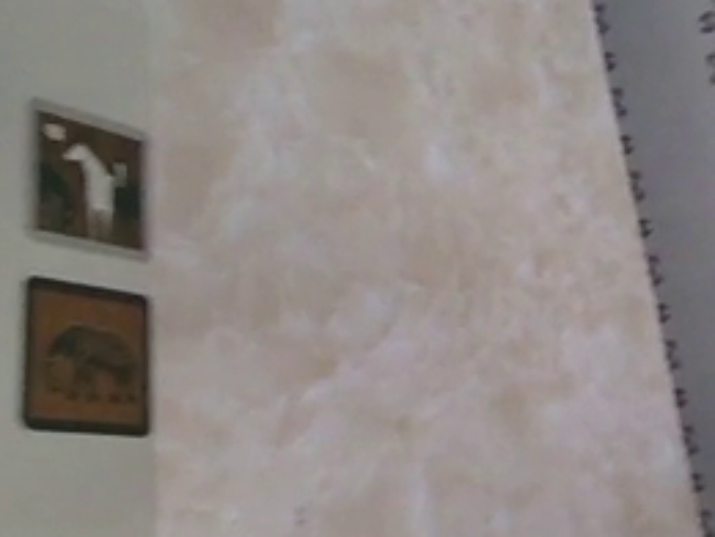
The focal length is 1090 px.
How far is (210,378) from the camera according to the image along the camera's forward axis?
41.8 cm

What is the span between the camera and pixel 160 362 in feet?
1.327

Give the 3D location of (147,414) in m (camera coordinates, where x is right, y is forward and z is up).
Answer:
(-0.057, 0.294, -0.040)

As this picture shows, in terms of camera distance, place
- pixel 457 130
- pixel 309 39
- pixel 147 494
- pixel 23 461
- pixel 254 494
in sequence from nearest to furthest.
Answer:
pixel 23 461
pixel 147 494
pixel 254 494
pixel 309 39
pixel 457 130

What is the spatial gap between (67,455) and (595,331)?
0.402 meters

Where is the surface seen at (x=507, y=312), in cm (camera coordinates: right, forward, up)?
(7.8, 56.2, -2.3)

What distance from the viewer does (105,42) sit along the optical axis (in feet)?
1.026

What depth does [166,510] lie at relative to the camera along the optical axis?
0.390 meters

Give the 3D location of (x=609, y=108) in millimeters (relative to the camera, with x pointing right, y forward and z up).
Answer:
(158, 684, 99)

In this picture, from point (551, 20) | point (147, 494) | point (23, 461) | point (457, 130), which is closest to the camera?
point (23, 461)

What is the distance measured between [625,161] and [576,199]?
138 millimetres

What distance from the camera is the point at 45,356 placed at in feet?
0.908

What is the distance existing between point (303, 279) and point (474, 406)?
118 millimetres

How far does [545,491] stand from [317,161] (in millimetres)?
209

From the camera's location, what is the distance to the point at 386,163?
0.519 metres

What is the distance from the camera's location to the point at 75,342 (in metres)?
0.283

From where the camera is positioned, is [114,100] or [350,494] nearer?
[114,100]

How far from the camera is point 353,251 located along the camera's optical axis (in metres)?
0.490

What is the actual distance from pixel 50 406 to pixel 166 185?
0.164 metres

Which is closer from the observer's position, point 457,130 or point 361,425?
point 361,425

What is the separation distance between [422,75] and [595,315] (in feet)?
0.574

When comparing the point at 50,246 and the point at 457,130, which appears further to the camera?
the point at 457,130

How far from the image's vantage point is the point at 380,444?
47.5cm
